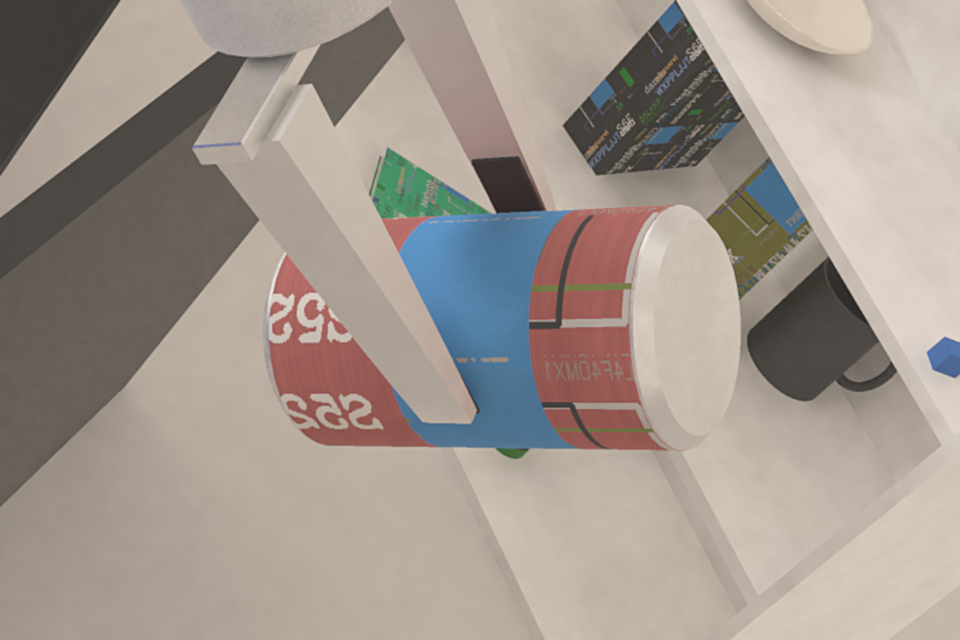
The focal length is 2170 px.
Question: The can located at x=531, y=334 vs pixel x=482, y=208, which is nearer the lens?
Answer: the can located at x=531, y=334

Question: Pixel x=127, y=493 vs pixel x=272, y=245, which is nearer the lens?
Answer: pixel x=127, y=493

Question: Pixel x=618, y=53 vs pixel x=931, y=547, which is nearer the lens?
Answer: pixel x=931, y=547

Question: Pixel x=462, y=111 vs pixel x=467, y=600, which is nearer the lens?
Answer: pixel x=462, y=111

